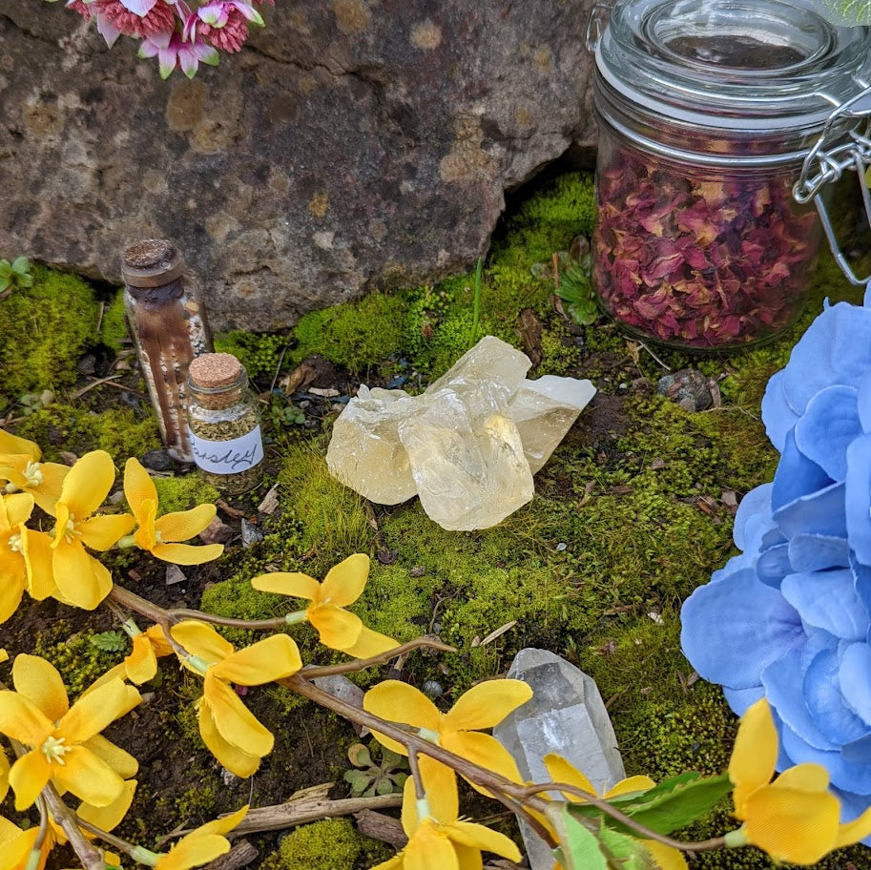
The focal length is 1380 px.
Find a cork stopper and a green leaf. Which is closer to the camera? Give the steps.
Cork stopper: at (152, 263), depth ≈ 49.0 cm
Green leaf: at (666, 803), depth ≈ 35.2 cm
Comparison: 35.2 < 49.0
Answer: green leaf
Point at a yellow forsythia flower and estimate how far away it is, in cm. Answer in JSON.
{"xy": [452, 725], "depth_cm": 39.8}
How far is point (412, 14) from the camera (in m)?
0.537
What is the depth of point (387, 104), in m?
0.552
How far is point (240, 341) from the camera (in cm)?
57.4
